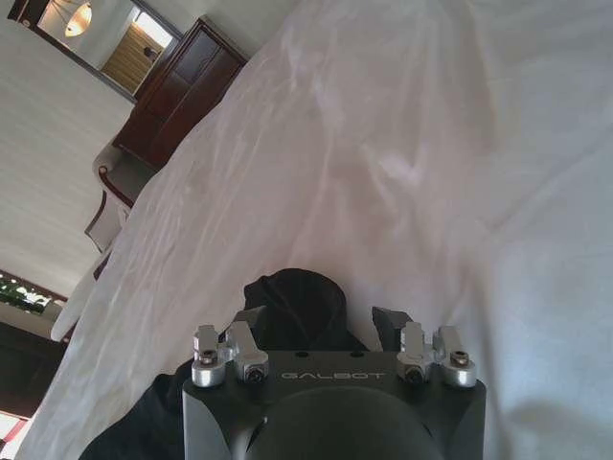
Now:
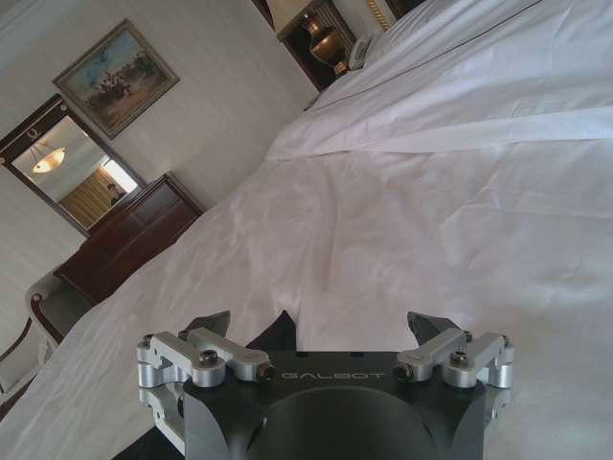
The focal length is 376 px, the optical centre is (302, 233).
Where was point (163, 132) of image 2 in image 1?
out of view
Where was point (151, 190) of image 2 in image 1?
[188, 41]
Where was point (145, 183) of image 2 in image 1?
[180, 34]
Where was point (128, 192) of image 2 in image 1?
[165, 46]
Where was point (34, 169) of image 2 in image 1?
[66, 32]
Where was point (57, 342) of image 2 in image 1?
[132, 210]
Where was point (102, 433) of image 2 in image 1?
[173, 328]
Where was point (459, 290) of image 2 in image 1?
out of view
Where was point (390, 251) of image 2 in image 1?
out of view
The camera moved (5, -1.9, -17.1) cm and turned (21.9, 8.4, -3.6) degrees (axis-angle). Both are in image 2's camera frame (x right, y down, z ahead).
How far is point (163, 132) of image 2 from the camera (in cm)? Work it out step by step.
In image 1: out of view, so can't triangulate
Depth by eye ~ 335.1 cm
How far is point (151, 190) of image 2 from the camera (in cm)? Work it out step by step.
In image 1: (188, 41)
Lens distortion: small
Without the rotation = (188, 41) rotated by (-21.9, -8.4, 3.6) degrees = (149, 186)
Disparity in y = 186 - 190 = -4 px, too small to triangulate
Depth by eye ~ 299.5 cm
